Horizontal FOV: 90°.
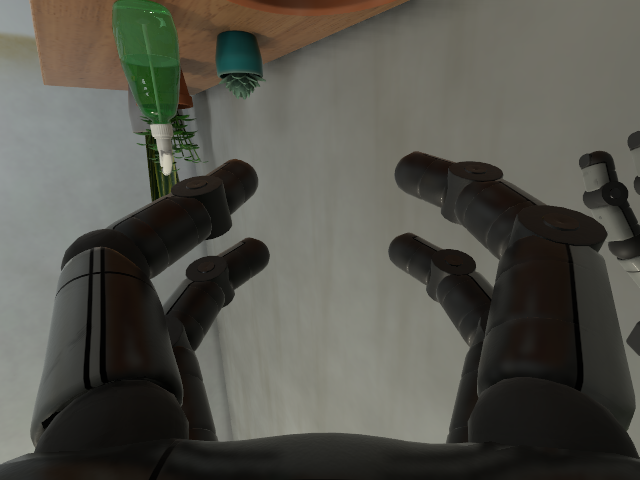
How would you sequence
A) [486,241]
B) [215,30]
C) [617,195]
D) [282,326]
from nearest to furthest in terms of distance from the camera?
[486,241] < [617,195] < [215,30] < [282,326]

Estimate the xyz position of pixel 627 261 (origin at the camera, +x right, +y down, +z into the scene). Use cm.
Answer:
(19.3, 1.4, 20.2)

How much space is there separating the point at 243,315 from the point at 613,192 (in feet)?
3.927

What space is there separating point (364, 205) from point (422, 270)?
50.1 centimetres

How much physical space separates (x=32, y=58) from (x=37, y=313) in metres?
0.823

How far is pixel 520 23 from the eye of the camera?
0.369m

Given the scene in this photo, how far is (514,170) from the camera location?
404mm

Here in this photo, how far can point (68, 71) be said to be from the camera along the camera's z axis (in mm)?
771

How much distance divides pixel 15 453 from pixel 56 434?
170.0cm

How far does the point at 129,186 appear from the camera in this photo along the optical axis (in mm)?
1205

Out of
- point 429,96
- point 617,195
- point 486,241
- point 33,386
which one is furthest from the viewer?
point 33,386

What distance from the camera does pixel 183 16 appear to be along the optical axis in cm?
47.9

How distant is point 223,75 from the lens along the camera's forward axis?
0.599m

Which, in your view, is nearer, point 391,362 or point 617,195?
point 617,195

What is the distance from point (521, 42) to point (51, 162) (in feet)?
4.284

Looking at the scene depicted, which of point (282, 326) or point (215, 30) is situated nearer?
point (215, 30)

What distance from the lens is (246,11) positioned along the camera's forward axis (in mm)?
470

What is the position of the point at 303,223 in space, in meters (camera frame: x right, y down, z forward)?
(-0.041, -0.041, 0.797)

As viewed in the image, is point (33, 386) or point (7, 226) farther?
point (33, 386)

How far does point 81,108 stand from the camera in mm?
1074

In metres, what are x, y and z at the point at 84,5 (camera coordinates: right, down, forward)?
(-0.317, -0.316, 0.433)

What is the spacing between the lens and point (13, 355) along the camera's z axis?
3.581 ft

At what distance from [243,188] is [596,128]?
39.8cm
